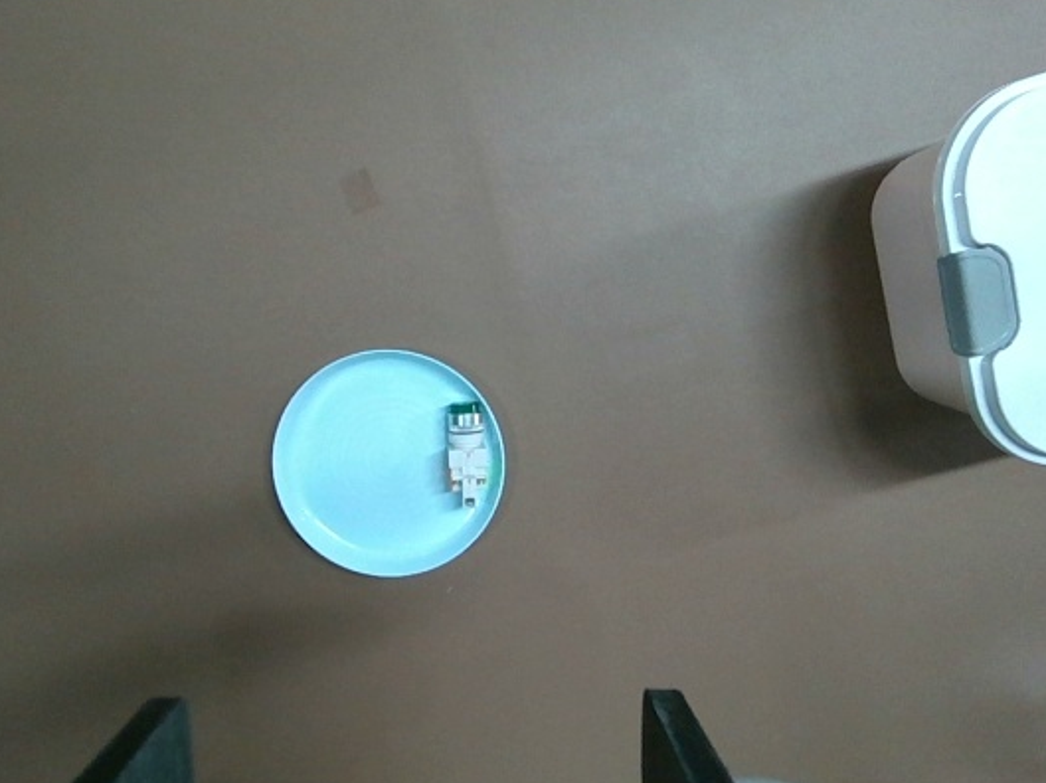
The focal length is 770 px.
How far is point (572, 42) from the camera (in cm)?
57.7
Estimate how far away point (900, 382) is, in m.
0.62
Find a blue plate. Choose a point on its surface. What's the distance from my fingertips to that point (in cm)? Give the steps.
Where the fingertips would meet: at (421, 710), depth: about 16.4 cm
Blue plate: at (352, 463), depth: about 62.3 cm
Ahead = object depth - fingertip depth = 62.3 - 16.4 = 45.9 cm
Right of the fingertips: about -8.4 cm
Down from the fingertips: about -2.8 cm
Straight-line distance = sqrt(ahead^2 + right^2 + down^2) = sqrt(45.9^2 + (-8.4)^2 + (-2.8)^2) = 46.7 cm
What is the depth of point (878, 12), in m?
0.58
